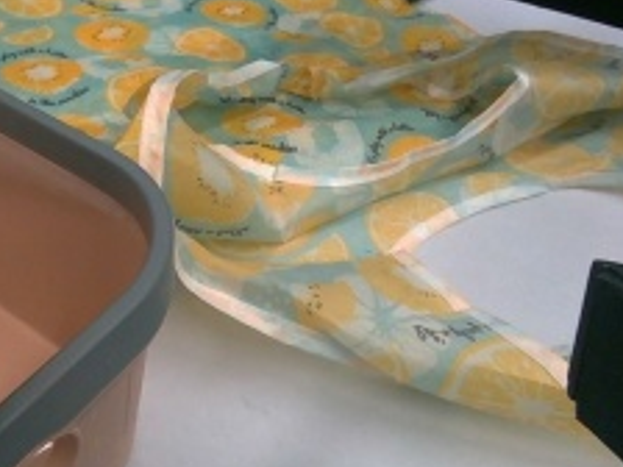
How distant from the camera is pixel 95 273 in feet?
0.55

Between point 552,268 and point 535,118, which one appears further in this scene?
point 535,118

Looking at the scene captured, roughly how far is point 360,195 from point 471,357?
0.10 metres

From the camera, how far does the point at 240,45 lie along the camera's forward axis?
1.298 ft

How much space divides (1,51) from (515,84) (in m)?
0.29

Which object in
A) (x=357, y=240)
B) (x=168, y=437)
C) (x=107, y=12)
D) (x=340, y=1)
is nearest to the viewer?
(x=168, y=437)

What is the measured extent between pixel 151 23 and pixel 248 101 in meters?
0.12

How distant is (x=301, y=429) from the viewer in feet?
0.66

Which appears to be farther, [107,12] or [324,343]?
[107,12]

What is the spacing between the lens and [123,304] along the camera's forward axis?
0.373ft

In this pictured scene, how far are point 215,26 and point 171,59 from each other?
2.46 inches

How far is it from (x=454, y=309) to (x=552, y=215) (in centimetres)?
11.3

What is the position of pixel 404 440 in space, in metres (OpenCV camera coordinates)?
(0.030, 0.069, 0.207)

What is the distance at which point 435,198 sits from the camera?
12.04 inches

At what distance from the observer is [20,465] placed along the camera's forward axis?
10.2 cm

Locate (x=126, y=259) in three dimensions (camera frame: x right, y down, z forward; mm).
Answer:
(-49, 7, 153)

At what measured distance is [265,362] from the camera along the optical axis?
21.8 cm

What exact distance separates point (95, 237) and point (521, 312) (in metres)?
0.18

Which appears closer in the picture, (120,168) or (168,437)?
(120,168)

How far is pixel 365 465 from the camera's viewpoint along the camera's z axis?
0.20 metres

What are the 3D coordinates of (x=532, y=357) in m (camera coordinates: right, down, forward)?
(0.074, 0.042, 0.216)

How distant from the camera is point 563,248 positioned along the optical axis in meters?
0.30

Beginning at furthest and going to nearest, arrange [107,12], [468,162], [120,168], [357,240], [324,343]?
[107,12] > [468,162] > [357,240] > [324,343] > [120,168]
